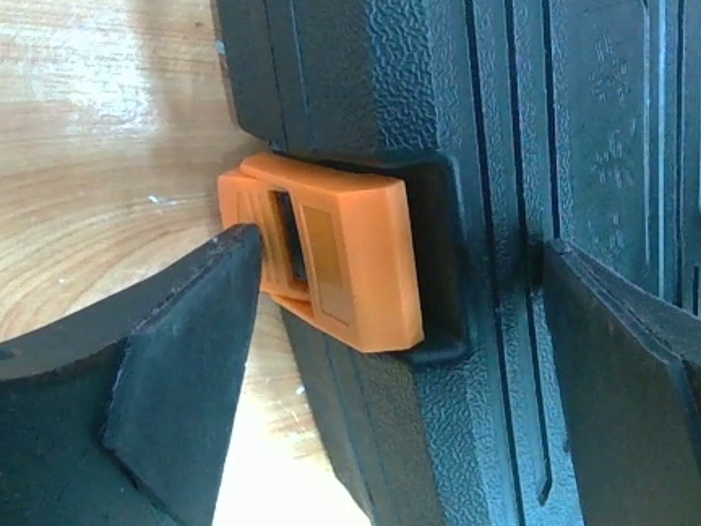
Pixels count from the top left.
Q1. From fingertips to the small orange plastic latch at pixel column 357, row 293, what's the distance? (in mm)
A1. The small orange plastic latch at pixel column 357, row 293 is 28 millimeters away.

